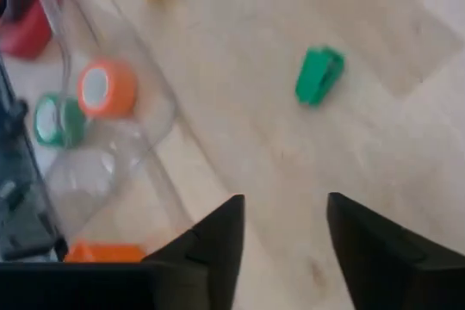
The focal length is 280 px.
Can you tell whether the orange roll located at (107, 82) is broader than 10 centimeters? True or false?
false
